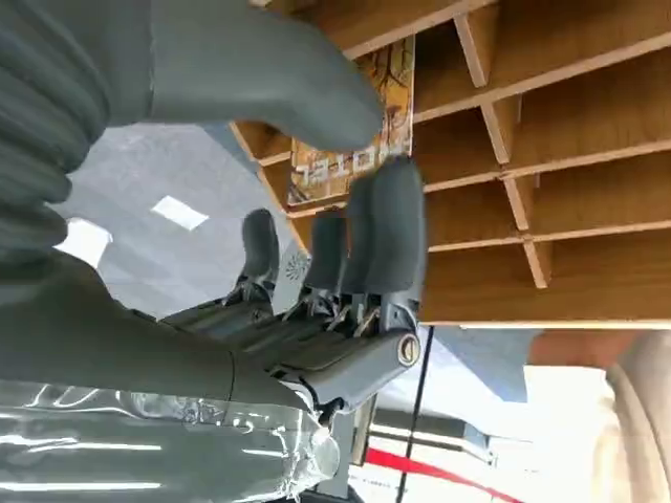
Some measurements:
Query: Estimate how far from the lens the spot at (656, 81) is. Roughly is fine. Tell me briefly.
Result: Somewhere near 5 in.
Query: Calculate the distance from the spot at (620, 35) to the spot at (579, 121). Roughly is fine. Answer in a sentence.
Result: They're about 1 in apart.
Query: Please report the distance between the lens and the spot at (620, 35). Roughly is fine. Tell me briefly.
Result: Roughly 4 in from the viewpoint.
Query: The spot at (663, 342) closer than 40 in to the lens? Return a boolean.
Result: true
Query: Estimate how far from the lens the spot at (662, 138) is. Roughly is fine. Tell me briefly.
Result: About 5 in.
